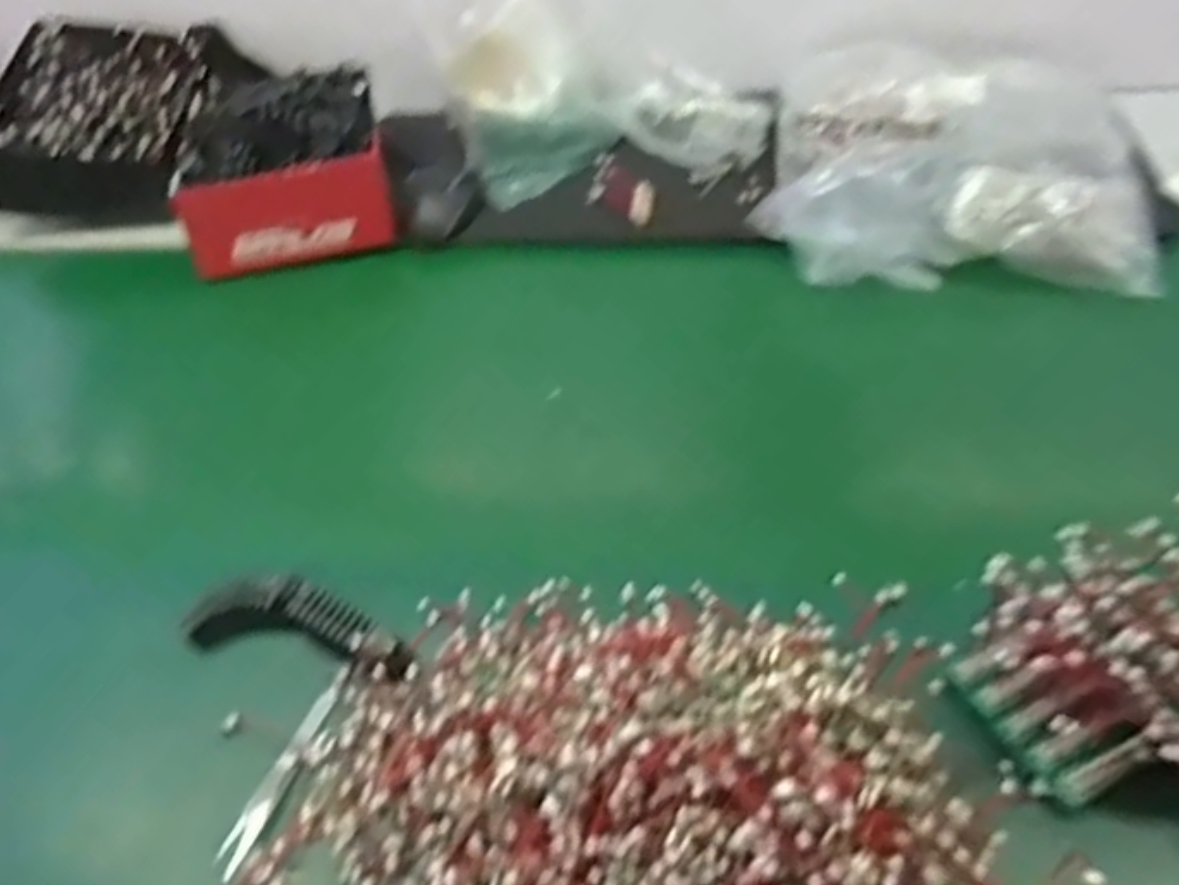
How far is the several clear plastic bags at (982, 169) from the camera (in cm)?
87.2
